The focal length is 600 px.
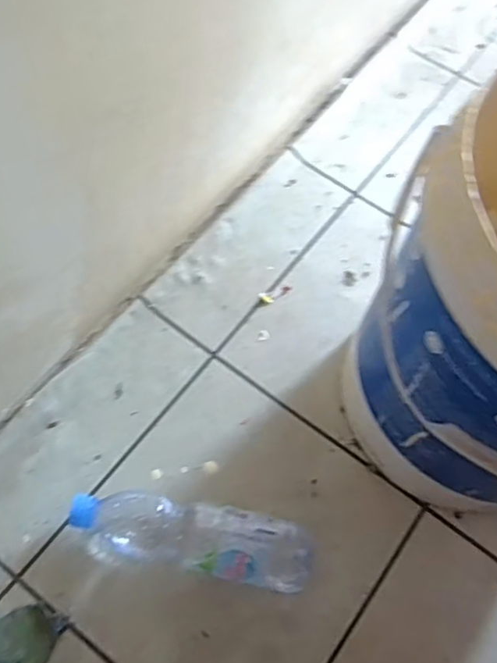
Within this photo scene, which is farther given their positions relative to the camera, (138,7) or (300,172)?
(300,172)

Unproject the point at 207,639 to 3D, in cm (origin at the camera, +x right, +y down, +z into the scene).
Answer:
(-4.1, 30.1, 58.7)

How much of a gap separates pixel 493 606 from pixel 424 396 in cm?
29.5

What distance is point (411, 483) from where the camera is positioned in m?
0.685

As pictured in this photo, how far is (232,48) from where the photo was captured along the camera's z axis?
23.21 inches

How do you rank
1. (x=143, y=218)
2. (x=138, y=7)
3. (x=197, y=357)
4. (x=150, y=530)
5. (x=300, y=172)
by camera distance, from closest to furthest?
(x=138, y=7), (x=150, y=530), (x=143, y=218), (x=197, y=357), (x=300, y=172)

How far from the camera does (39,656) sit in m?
0.560

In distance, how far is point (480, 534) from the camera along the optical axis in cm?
67.3

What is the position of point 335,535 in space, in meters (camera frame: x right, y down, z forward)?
(0.091, 0.217, 0.650)

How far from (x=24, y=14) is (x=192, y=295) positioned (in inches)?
16.03

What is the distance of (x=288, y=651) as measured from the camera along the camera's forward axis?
586mm

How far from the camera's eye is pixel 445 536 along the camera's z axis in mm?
668

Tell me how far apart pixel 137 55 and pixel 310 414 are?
0.422 m

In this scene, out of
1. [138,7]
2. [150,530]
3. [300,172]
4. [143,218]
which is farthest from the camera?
[300,172]

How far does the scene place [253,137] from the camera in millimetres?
767

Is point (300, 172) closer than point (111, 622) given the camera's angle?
No

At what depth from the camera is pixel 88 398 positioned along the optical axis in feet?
2.216

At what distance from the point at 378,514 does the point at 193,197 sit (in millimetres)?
419

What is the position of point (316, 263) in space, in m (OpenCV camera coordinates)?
(0.087, -0.088, 0.794)

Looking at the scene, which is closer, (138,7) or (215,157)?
(138,7)

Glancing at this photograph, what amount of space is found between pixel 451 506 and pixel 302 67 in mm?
574

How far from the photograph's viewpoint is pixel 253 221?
31.91 inches

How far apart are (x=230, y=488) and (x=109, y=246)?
0.950ft
